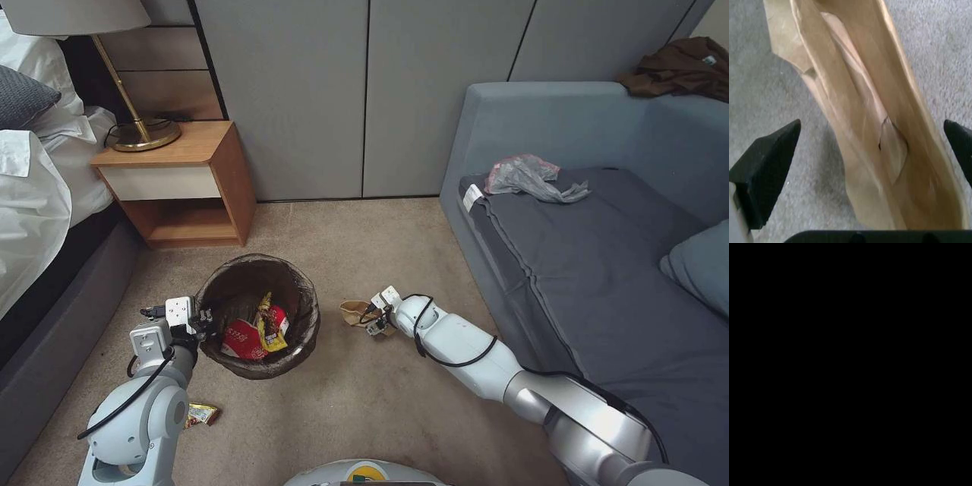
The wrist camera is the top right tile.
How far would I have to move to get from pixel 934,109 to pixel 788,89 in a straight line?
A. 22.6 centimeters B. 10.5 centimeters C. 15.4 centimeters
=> C
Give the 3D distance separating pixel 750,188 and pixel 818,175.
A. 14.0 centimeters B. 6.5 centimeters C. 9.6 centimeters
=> C
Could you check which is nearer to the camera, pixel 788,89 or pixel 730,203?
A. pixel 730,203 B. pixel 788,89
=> A
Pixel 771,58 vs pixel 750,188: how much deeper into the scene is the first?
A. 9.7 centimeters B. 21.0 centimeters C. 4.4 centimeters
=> A
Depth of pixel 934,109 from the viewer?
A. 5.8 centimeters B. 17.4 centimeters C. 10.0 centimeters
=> B
